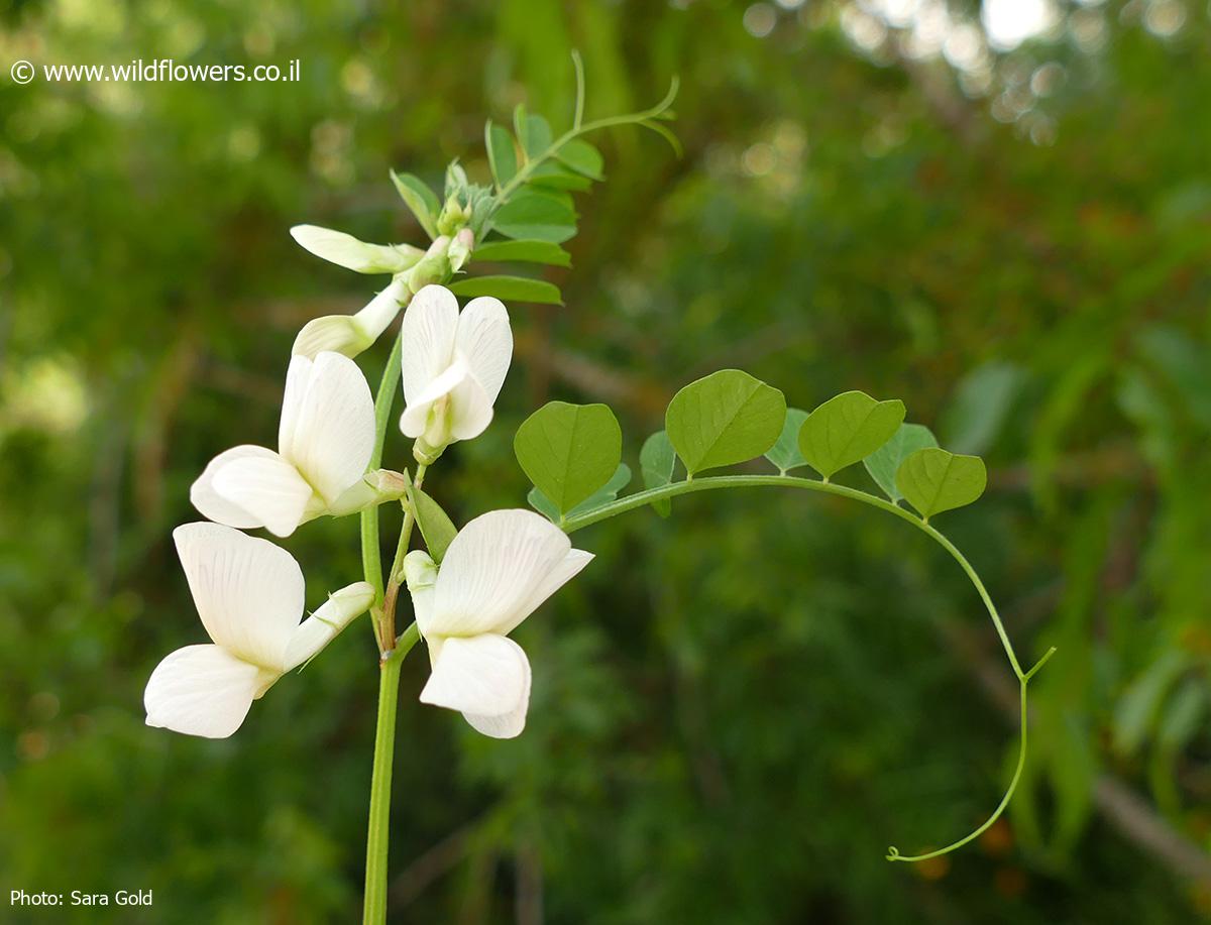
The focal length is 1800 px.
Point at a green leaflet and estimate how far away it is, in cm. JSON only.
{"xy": [725, 421], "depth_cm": 20.5}
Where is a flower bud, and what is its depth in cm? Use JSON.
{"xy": [352, 325], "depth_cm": 20.5}
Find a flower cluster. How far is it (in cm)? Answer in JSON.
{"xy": [347, 487], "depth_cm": 18.4}
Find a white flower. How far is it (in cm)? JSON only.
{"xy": [486, 612], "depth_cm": 17.6}
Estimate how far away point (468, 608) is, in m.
0.176
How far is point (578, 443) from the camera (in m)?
0.198
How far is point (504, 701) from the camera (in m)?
0.165
